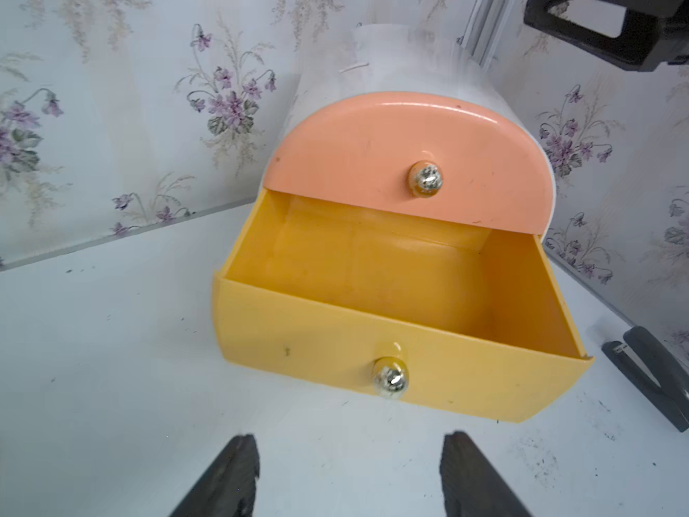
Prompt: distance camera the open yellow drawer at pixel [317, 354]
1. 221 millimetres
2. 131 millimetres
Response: 1. 221 millimetres

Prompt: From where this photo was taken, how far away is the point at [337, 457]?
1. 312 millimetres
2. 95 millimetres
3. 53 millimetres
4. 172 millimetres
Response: 1. 312 millimetres

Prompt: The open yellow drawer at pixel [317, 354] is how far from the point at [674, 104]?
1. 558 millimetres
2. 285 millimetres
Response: 1. 558 millimetres

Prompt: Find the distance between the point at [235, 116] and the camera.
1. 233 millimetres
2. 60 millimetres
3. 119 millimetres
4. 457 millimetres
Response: 4. 457 millimetres

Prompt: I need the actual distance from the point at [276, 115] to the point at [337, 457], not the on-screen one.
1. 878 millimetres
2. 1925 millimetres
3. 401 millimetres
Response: 3. 401 millimetres

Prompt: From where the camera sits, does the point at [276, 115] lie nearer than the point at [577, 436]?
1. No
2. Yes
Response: 1. No

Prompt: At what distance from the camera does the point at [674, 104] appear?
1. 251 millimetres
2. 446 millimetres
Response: 2. 446 millimetres

